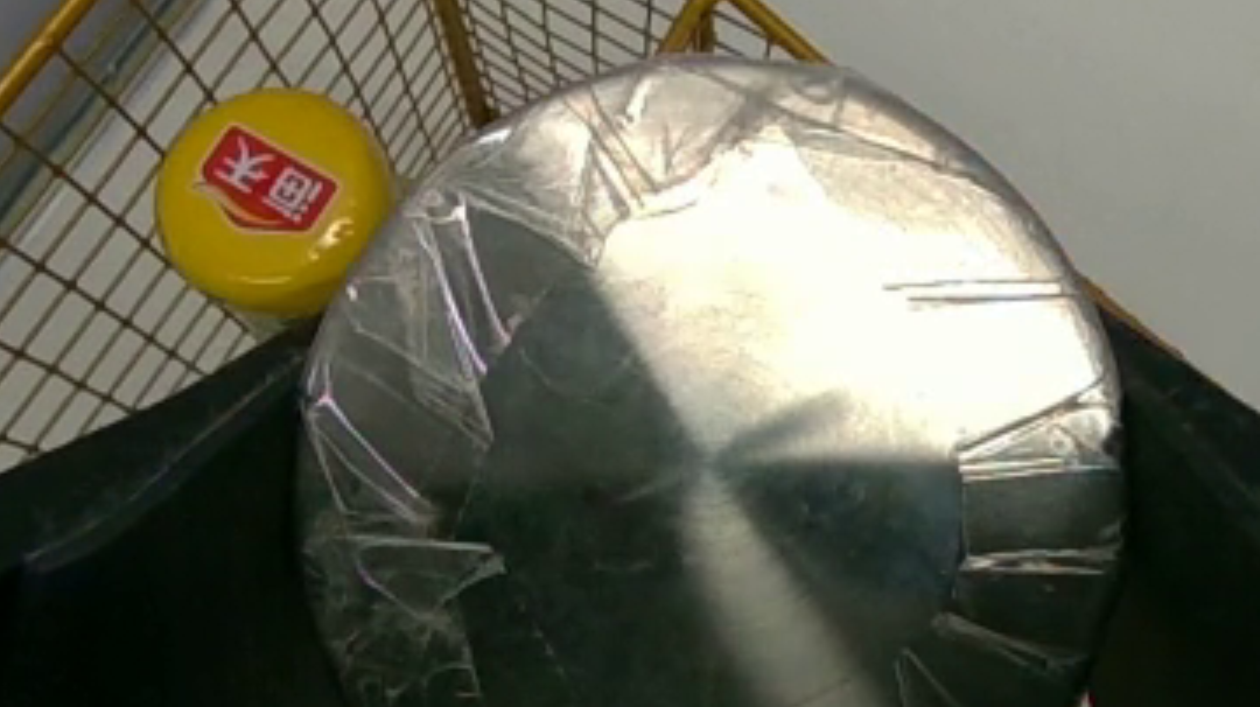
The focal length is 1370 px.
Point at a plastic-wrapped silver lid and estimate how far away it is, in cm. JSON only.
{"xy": [712, 484], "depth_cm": 10.9}
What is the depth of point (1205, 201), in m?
0.456
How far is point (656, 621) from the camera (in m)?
0.107
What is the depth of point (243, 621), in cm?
10.5
